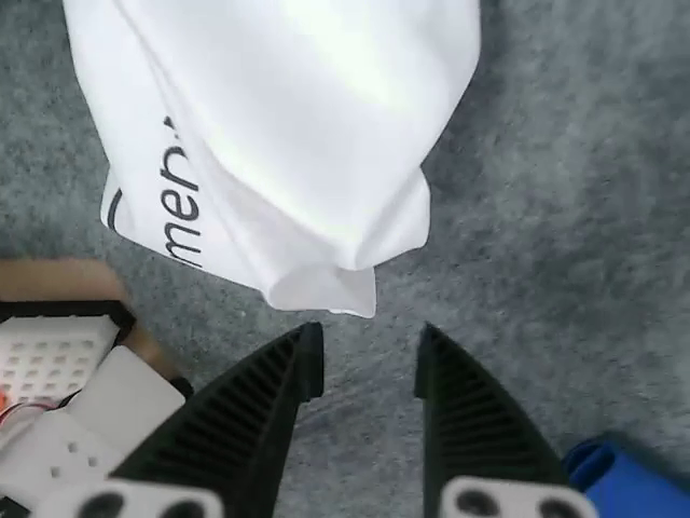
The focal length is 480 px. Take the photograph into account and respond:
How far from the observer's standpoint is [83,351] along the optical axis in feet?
0.74

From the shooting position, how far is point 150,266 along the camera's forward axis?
220 millimetres

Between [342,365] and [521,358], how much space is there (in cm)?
9.1

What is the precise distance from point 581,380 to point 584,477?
0.186ft

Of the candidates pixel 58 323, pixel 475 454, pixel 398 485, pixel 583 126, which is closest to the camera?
pixel 475 454

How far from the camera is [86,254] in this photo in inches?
8.70

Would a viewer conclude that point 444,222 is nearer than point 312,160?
No

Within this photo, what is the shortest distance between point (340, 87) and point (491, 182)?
3.92 inches

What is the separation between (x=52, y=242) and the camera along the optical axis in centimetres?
21.9

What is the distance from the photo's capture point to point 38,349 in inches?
8.83

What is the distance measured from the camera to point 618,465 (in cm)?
25.1

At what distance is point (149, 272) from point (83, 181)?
4.7 cm

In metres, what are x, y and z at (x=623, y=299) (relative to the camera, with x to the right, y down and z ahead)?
(0.127, 0.019, 0.231)

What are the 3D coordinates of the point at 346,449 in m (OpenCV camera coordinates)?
(-0.005, 0.106, 0.273)

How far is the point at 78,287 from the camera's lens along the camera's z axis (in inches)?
9.06

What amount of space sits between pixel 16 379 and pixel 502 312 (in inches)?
9.20

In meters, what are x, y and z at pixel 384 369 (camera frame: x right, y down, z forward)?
(0.015, 0.057, 0.250)

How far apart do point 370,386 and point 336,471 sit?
0.06 metres

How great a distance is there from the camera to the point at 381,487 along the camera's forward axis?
287 millimetres

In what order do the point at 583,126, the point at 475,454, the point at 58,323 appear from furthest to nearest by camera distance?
1. the point at 58,323
2. the point at 583,126
3. the point at 475,454

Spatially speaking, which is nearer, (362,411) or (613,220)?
(613,220)

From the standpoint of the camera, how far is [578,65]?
0.612 ft
